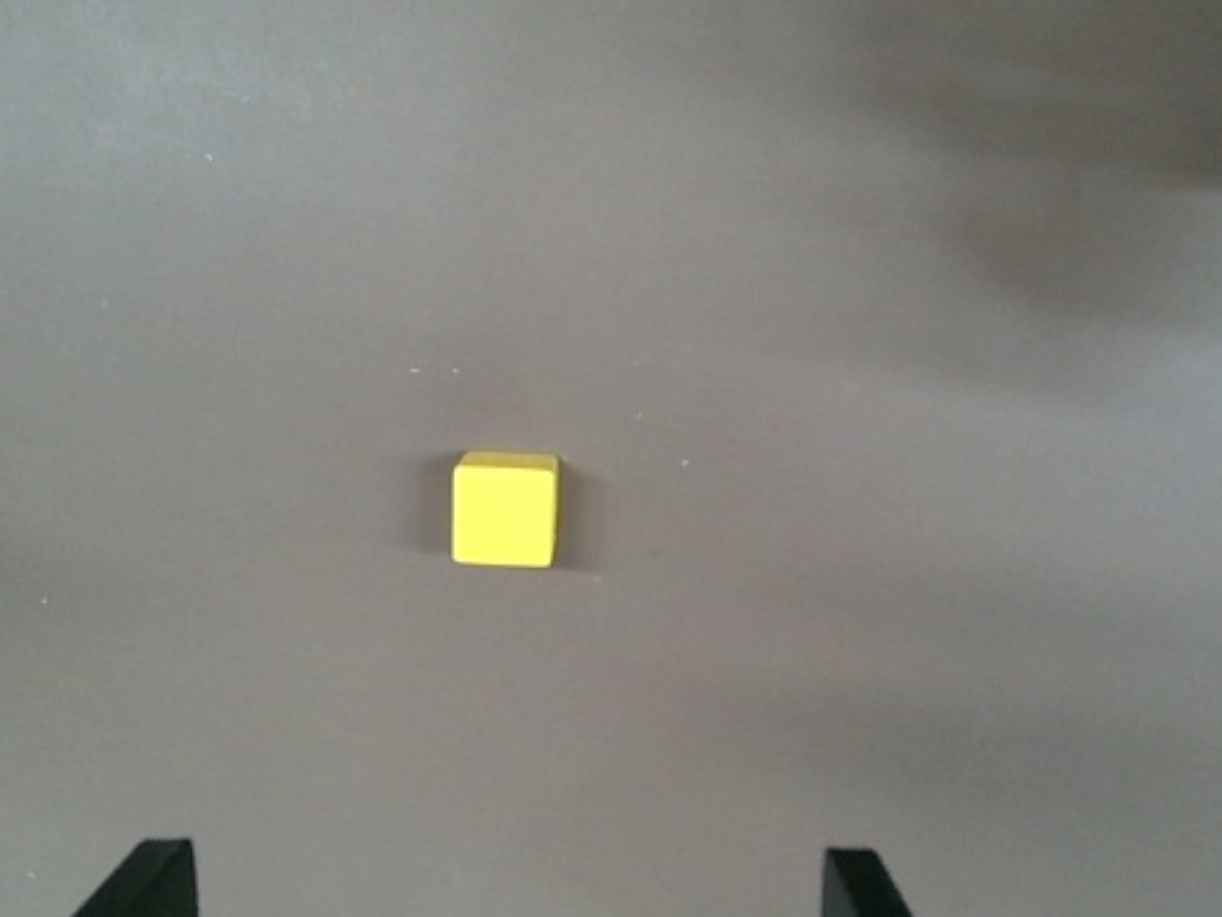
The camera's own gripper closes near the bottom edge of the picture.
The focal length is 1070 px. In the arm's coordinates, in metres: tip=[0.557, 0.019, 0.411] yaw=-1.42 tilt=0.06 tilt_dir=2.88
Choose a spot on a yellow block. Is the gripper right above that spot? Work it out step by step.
Yellow block: pixel (507, 494)
Where the gripper would land: (579, 470)
Error right in the image ≈ -0.034 m
Error up in the image ≈ -0.004 m
Image right, in the arm's axes = (cos(yaw), sin(yaw)) = (cos(-1.42), sin(-1.42)) = (0.150, -0.989)
Image up, in the arm's axes = (-sin(yaw), cos(yaw)) = (0.989, 0.150)
Move = error right * image right + error up * image up = -0.034 * (0.150, -0.989) + (-0.004) * (0.989, 0.150) = (-0.009, 0.033) m
New position = tip + move = (0.557, 0.019) + (-0.009, 0.033) = (0.548, 0.052) m
Distance to move = sqrt((-0.009)^2 + 0.033^2) = 0.034 m
Lined up (within 0.02 m)? 0.034 >= 0.02, so no
